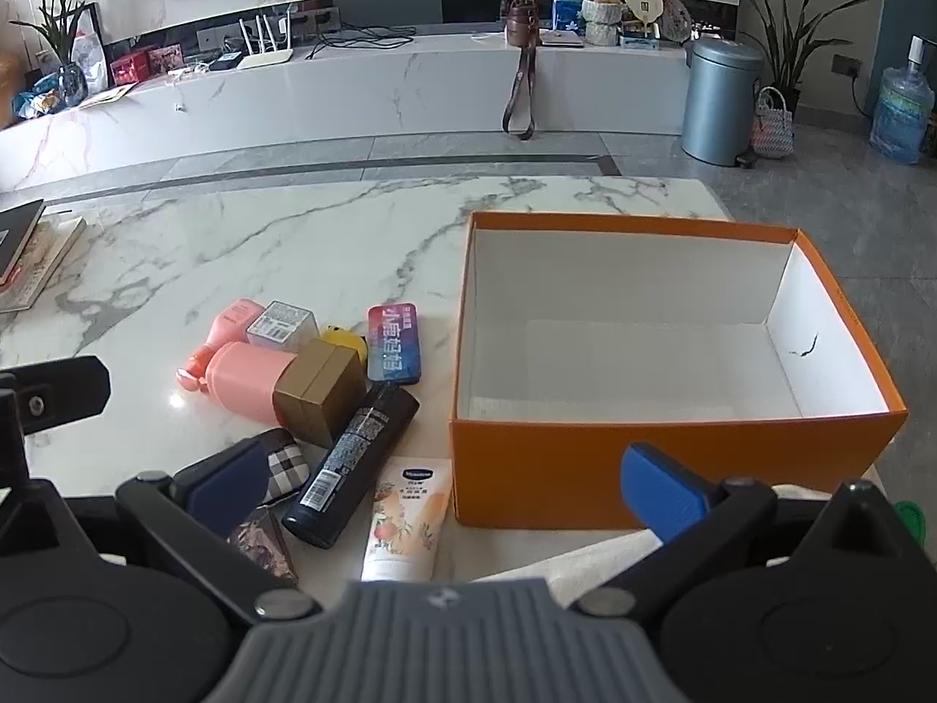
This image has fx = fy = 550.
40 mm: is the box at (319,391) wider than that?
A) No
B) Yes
B

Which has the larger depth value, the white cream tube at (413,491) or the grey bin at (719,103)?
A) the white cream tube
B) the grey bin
B

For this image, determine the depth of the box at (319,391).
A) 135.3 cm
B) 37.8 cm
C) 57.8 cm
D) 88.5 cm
B

